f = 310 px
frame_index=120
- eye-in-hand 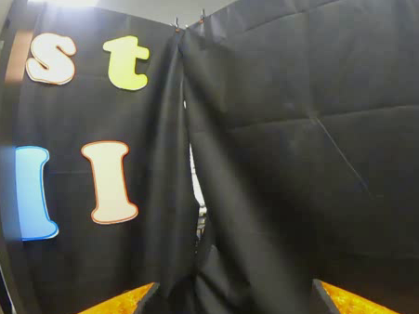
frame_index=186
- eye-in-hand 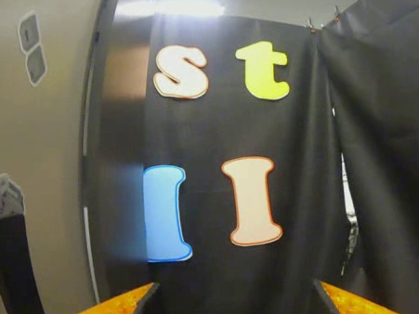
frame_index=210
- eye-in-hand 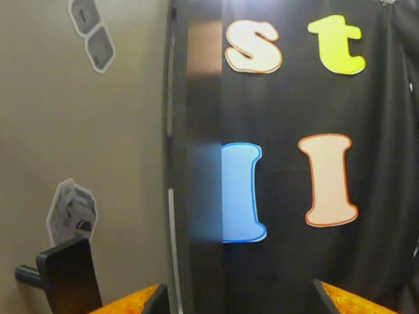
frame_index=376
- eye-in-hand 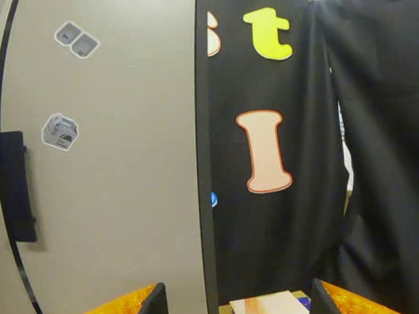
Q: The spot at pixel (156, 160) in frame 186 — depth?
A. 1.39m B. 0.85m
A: B
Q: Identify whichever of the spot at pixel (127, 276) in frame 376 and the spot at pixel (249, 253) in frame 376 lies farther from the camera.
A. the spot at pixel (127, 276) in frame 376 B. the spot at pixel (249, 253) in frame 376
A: B
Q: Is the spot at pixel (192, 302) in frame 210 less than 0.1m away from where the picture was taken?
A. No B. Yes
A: A
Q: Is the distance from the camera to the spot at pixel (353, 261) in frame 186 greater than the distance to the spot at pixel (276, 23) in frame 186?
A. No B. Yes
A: A
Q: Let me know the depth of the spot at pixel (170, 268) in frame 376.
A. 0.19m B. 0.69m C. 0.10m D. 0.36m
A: D
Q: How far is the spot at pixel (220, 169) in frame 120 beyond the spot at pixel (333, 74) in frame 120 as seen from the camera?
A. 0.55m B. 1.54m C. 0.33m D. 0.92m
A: C
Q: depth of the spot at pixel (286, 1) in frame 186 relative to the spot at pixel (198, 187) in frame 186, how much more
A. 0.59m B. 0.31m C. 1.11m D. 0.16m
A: B
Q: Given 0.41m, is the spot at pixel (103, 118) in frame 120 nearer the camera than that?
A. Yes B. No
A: B
